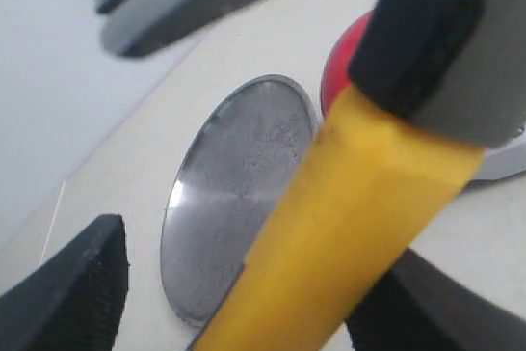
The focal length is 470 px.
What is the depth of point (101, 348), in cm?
10.0
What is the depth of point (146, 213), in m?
0.523
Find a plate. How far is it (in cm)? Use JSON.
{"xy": [227, 202], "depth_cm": 39.3}
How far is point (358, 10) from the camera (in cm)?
35.9
